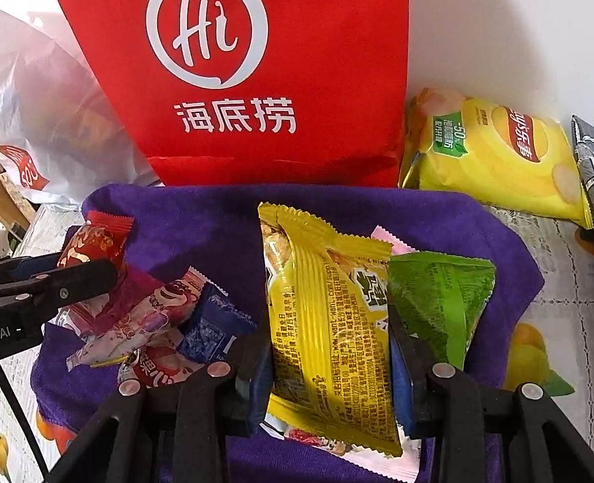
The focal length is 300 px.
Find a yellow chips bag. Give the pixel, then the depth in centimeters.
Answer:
(497, 153), 19.0 centimeters

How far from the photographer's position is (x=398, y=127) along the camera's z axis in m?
0.17

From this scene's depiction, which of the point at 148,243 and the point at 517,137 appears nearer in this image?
the point at 517,137

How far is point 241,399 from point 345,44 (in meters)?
0.15

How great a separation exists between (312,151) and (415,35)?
153 mm

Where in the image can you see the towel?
[154, 215]

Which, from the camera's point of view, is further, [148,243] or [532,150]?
[148,243]

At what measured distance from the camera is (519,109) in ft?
0.75

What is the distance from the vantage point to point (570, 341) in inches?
5.50

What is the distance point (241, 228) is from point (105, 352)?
5.51 inches

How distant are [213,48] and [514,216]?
253 mm

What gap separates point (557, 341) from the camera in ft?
0.47

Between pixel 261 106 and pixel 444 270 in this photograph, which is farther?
pixel 261 106

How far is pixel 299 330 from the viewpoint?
0.09 metres

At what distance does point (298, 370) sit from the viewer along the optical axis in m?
0.09

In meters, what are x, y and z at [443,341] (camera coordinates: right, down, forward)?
(0.064, 0.045, 0.118)

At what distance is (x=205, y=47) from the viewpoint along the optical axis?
0.478 ft

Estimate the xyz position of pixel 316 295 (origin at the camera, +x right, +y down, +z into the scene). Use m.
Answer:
(0.006, 0.016, 0.090)

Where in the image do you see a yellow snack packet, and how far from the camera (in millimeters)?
[325, 320], 88 millimeters

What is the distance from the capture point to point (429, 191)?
0.19 meters
